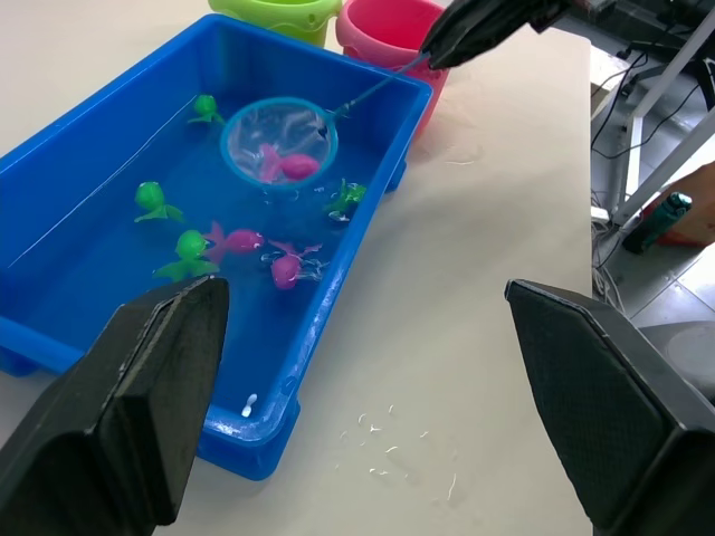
Q1. farther from camera: the point at [525, 270] than the point at [182, 222]?
A1. Yes.

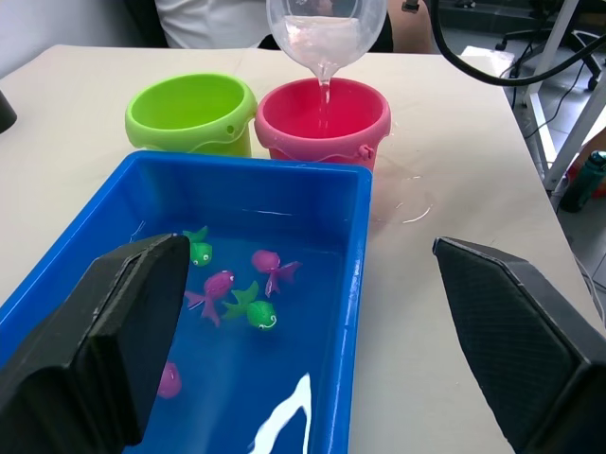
Q2. farther from camera: the point at [329, 113] than the point at [185, 33]?
A2. No.

